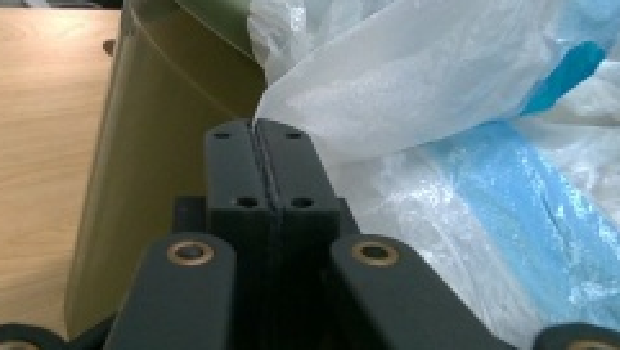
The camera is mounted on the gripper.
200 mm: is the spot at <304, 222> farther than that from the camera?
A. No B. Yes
A.
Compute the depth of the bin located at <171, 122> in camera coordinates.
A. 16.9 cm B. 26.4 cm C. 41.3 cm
A.
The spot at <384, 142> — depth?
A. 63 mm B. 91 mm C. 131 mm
C.
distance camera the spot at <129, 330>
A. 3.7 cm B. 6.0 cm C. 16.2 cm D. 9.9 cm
B.
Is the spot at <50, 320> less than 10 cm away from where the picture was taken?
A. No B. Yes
A.
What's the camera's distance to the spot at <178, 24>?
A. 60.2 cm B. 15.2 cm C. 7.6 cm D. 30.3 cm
B.
